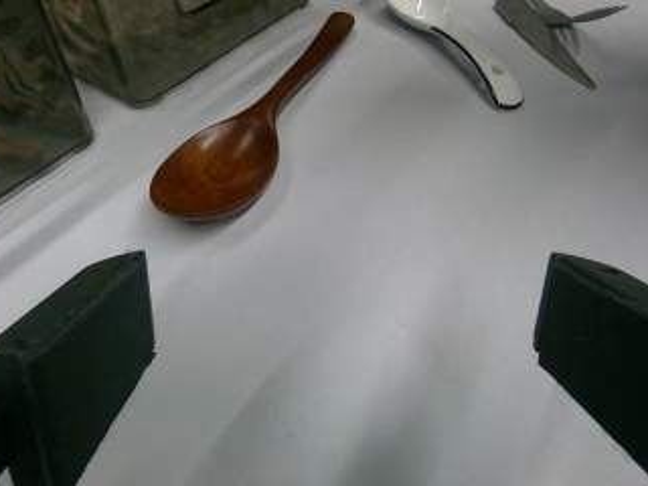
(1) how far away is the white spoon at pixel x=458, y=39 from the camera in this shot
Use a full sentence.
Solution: The range from the camera to the white spoon at pixel x=458, y=39 is 23.8 centimetres.
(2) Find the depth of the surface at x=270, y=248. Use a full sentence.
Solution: Along the camera's viewing axis, the surface at x=270, y=248 is 16.2 centimetres out.
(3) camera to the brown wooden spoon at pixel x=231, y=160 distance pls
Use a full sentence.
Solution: Along the camera's viewing axis, the brown wooden spoon at pixel x=231, y=160 is 17.5 centimetres out.
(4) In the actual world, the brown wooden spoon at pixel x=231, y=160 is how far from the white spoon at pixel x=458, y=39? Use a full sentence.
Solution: distance from the brown wooden spoon at pixel x=231, y=160 to the white spoon at pixel x=458, y=39 is roughly 14.7 centimetres
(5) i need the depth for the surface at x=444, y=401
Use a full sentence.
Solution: The surface at x=444, y=401 has a depth from the camera of 13.2 centimetres.
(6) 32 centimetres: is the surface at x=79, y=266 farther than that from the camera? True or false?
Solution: false
